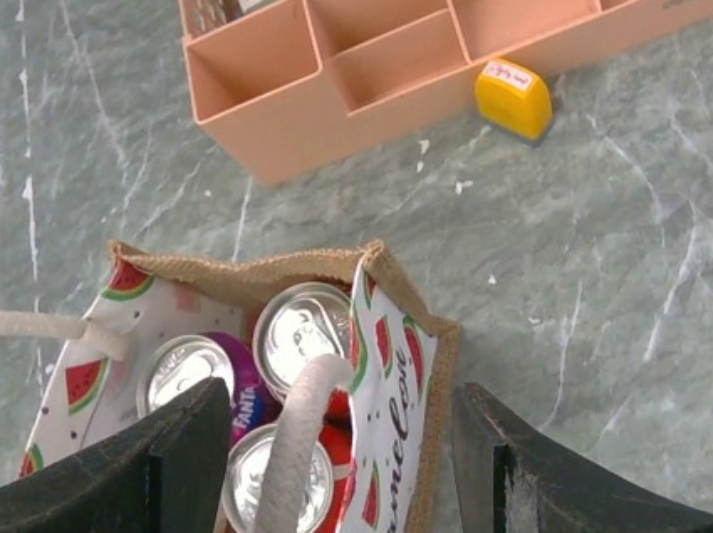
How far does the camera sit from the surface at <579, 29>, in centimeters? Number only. 39.3
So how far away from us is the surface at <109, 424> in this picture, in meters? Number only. 0.332
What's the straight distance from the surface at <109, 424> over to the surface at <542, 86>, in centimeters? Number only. 30.1
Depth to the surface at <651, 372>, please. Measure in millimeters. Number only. 353
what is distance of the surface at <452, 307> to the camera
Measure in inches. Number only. 15.9
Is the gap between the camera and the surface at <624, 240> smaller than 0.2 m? No.
